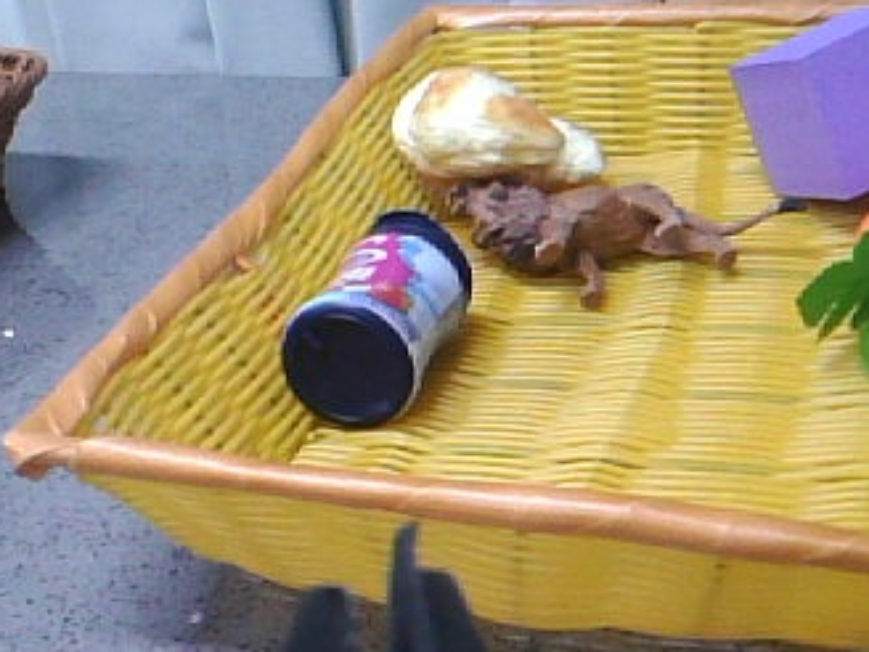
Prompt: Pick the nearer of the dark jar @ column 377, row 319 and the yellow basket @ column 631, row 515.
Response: The yellow basket.

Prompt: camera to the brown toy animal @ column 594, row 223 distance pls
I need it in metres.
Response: 0.514 metres.

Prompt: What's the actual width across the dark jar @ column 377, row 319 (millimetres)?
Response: 44 millimetres.

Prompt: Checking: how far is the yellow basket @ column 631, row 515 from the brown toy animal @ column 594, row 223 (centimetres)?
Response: 24.3 centimetres.

